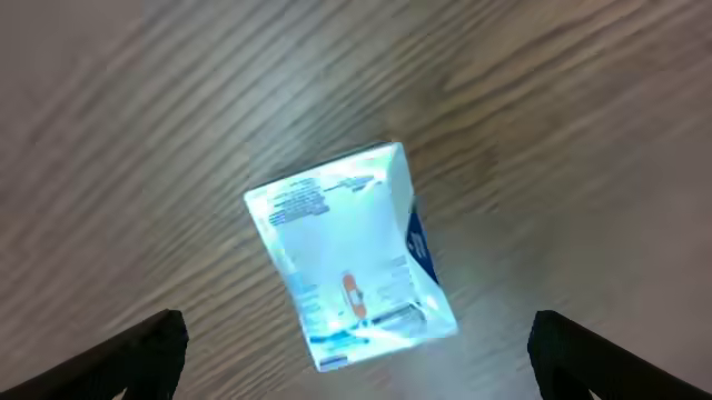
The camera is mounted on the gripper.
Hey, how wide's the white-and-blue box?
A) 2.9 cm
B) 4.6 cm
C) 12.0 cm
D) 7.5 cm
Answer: D)
